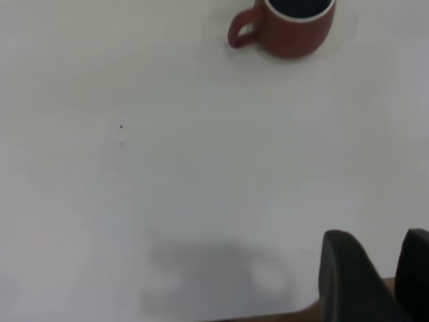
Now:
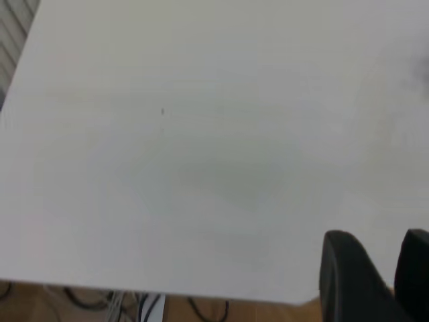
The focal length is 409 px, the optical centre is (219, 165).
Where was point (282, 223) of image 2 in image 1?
[267, 231]
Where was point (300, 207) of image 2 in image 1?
[284, 210]
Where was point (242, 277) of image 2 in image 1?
[237, 296]
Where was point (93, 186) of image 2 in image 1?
[65, 228]
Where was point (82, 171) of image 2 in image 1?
[49, 213]
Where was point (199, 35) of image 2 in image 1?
[141, 23]
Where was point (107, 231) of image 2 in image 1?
[91, 274]
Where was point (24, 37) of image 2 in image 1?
out of view
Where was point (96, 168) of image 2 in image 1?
[64, 207]
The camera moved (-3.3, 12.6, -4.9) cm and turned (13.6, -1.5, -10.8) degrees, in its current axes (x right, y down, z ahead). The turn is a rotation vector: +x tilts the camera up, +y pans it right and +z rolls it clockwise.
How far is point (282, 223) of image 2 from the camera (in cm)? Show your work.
In image 1: (267, 231)
Lens distortion: small
Without the rotation = (267, 231) rotated by (-13.6, 1.5, 10.8) degrees = (258, 346)
Disparity in y = 346 - 223 = 123 px
Pixels from centre = 346 - 165 = 181 px
Depth = (focal length * move down - pixels from centre * move ahead) / disparity = (409 * 12.6 - 181 * (-4.9)) / 123 = (5153.4 - (-886.9)) / 123 = 6040.3 / 123 = 49.1 cm
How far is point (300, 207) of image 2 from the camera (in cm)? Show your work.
In image 1: (284, 210)
Lens distortion: small
Without the rotation = (284, 210) rotated by (-13.6, 1.5, 10.8) degrees = (280, 326)
Disparity in y = 326 - 207 = 119 px
Pixels from centre = 326 - 165 = 161 px
Depth = (focal length * move down - pixels from centre * move ahead) / disparity = (409 * 12.6 - 161 * (-4.9)) / 119 = (5153.4 - (-788.9)) / 119 = 5942.3 / 119 = 49.9 cm
